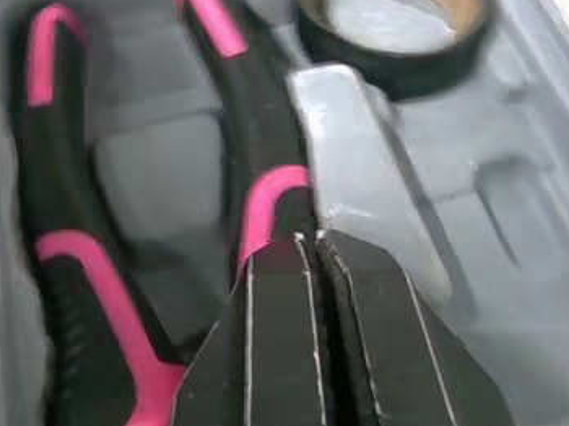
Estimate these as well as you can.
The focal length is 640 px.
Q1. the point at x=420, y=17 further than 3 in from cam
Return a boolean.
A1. true

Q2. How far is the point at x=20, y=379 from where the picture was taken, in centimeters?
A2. 9.7 cm

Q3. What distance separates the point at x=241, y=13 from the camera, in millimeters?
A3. 128 mm

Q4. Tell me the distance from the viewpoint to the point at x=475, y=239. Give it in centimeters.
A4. 11.9 cm

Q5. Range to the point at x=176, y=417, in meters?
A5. 0.060 m

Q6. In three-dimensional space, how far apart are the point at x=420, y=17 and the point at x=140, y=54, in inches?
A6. 2.5 in

